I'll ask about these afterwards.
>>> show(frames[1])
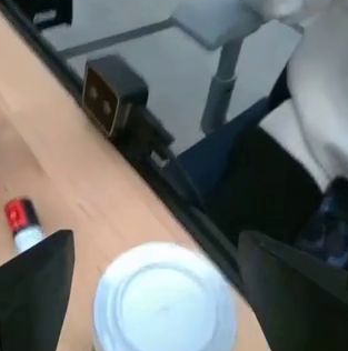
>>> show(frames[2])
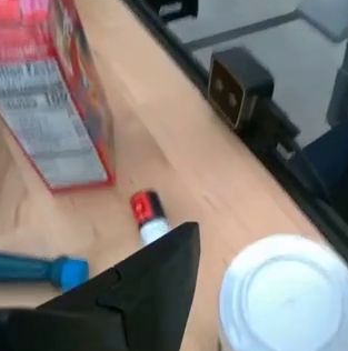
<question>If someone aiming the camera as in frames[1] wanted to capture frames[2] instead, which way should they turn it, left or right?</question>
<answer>left</answer>
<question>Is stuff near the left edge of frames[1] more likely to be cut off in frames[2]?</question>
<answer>no</answer>
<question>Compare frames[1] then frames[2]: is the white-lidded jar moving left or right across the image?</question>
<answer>right</answer>
